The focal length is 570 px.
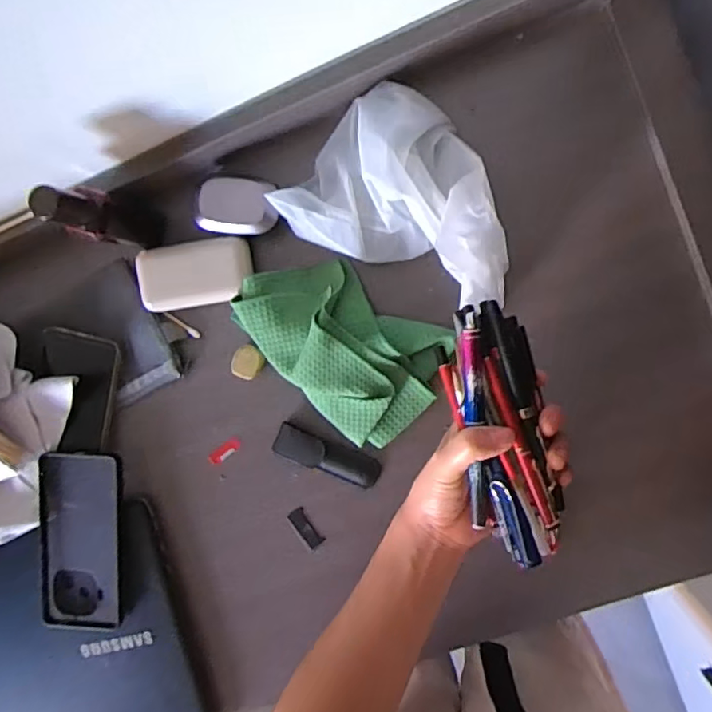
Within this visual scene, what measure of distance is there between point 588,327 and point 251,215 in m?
0.311

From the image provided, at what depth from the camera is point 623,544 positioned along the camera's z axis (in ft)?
1.678

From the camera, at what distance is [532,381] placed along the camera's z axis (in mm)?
393

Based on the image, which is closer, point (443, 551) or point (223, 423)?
point (443, 551)

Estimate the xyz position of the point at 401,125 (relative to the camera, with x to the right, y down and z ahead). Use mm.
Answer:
(36, -179, 439)

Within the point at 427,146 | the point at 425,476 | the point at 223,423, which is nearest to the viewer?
the point at 425,476

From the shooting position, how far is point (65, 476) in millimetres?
556

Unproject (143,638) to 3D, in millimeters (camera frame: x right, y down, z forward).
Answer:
(-207, 276, 551)

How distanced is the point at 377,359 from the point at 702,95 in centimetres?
32.2

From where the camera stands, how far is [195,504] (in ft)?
1.774

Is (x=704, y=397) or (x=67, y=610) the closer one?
(x=704, y=397)

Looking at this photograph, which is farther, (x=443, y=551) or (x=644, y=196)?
(x=644, y=196)

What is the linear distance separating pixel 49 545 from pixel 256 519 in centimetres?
21.1

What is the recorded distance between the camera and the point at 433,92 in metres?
0.475

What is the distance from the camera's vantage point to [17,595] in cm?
56.6

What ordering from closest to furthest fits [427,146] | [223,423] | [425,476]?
[425,476] < [427,146] < [223,423]

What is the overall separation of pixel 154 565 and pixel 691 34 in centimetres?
64.2

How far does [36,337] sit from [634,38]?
576mm

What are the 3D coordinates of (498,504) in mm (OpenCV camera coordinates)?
(98, 103, 391)

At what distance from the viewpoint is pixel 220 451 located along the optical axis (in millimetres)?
536

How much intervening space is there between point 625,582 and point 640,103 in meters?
0.410

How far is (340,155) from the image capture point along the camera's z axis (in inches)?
18.09

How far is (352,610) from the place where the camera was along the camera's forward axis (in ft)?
1.406
